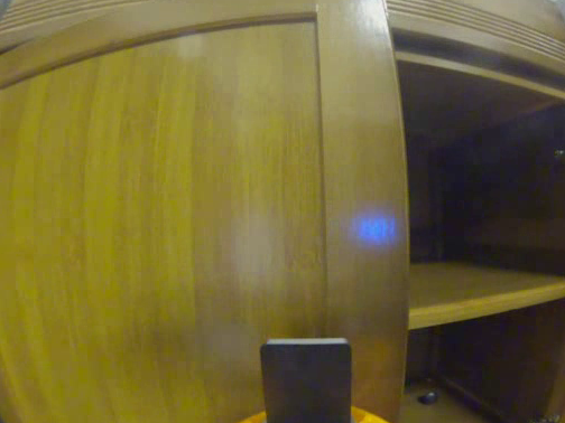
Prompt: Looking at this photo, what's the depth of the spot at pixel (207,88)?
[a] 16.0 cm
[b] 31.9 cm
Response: a

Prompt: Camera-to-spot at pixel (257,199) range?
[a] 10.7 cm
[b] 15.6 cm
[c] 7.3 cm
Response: b

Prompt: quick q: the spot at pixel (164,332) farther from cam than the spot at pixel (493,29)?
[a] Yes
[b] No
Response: b

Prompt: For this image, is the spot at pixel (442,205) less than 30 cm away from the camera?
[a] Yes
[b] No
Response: b

